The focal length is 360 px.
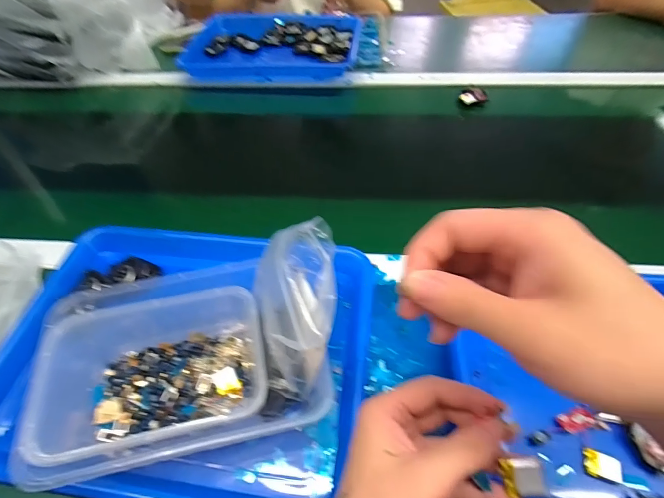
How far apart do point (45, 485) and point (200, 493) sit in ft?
0.331

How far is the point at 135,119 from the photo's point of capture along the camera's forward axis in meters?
0.802

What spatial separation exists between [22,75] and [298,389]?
2.689 ft

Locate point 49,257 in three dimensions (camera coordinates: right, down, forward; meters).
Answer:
(-0.345, 0.011, 0.430)

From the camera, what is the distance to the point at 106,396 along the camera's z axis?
0.972ft

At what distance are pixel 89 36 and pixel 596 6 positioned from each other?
1.073 meters

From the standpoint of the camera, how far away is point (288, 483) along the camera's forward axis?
0.907 ft

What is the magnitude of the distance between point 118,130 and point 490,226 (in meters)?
0.839

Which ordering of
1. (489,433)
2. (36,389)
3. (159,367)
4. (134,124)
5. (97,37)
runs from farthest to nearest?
(134,124), (97,37), (159,367), (36,389), (489,433)

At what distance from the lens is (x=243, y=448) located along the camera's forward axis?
0.287 m

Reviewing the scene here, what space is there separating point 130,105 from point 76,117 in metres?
0.102

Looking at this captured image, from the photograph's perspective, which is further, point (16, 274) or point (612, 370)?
point (16, 274)

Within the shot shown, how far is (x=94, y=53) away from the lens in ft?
2.248

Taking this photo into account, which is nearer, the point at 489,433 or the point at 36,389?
the point at 489,433

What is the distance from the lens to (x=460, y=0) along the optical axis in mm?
2169

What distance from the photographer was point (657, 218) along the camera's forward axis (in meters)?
1.200

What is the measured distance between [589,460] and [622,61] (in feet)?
3.102

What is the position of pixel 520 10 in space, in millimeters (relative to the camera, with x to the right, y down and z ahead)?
(1053, -1337, 2133)

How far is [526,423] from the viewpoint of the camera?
295 millimetres

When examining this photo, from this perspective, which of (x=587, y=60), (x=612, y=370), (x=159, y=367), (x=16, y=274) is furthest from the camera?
(x=587, y=60)

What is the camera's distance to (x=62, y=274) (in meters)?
0.370

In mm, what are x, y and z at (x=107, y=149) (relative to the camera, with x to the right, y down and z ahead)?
(-499, -218, 793)

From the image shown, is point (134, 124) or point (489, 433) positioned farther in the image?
point (134, 124)
